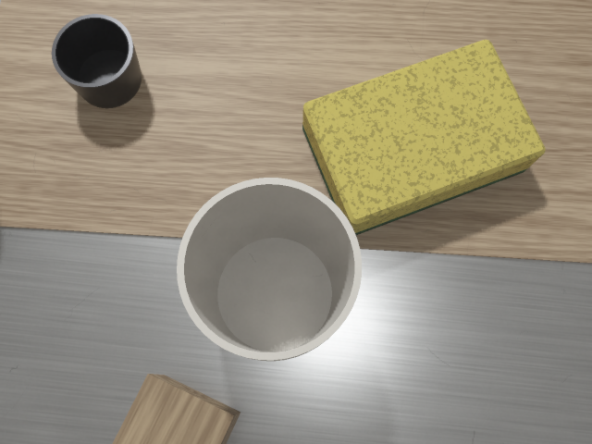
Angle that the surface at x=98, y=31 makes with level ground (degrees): 85
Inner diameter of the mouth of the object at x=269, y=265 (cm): 6.7
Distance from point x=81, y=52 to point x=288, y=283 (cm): 17.2
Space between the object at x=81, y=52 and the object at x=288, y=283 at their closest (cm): 9.8
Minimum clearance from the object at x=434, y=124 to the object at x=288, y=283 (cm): 1.4
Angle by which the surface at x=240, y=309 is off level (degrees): 0
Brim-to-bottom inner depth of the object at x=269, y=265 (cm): 7.9
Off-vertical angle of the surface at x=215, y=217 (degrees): 1
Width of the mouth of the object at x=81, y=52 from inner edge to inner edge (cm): 3.8
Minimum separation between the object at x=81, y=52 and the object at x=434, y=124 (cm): 9.2
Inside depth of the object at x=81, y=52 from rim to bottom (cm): 2.9
